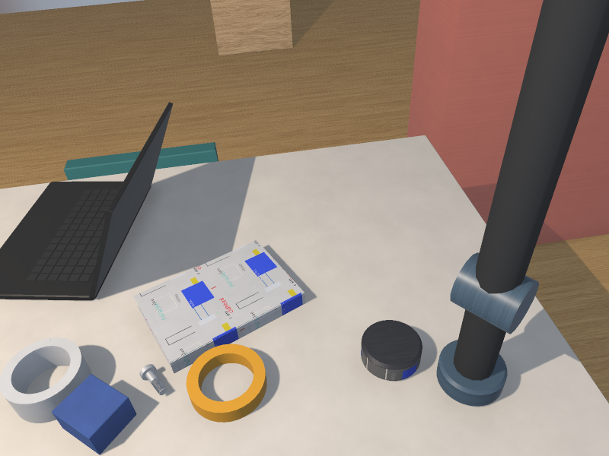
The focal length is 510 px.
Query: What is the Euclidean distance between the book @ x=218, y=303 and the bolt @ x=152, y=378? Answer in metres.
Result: 0.147 m
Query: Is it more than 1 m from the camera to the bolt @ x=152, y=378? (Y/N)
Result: N
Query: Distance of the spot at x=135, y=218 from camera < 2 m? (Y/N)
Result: Y
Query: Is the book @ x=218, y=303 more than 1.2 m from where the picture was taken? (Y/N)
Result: N
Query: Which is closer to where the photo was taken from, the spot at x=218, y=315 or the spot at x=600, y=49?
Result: the spot at x=600, y=49
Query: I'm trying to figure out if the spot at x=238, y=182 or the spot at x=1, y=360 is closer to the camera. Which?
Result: the spot at x=1, y=360
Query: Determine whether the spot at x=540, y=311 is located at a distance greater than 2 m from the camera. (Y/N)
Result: N
